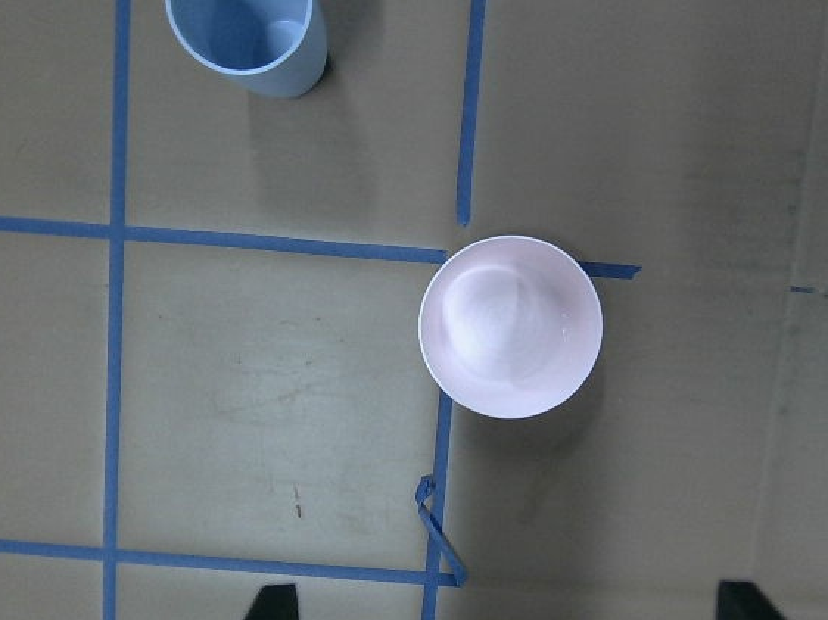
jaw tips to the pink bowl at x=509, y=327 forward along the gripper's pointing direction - 33 cm
